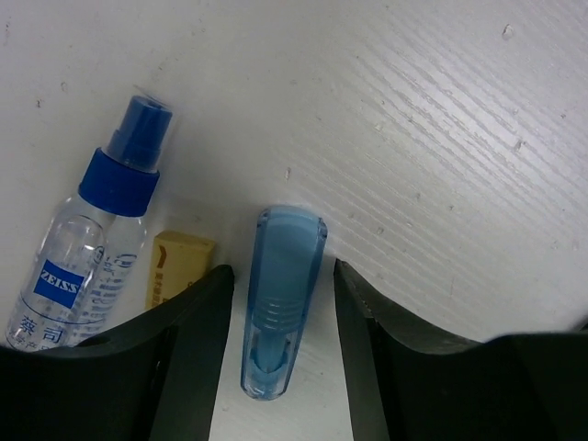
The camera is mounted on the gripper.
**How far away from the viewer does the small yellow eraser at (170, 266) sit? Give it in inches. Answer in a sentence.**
Relative to the camera, the small yellow eraser at (170, 266) sits at a depth of 5.4 in.

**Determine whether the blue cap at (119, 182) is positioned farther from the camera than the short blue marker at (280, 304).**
No.

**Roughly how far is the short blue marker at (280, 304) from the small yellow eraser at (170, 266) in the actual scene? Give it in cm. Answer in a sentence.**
Taking depth into account, the short blue marker at (280, 304) and the small yellow eraser at (170, 266) are 4.4 cm apart.

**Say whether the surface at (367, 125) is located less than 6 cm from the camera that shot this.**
No.

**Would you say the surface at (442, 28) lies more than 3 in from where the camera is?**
Yes.

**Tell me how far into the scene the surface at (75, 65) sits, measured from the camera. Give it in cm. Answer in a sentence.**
From the lens, the surface at (75, 65) is about 13.1 cm away.

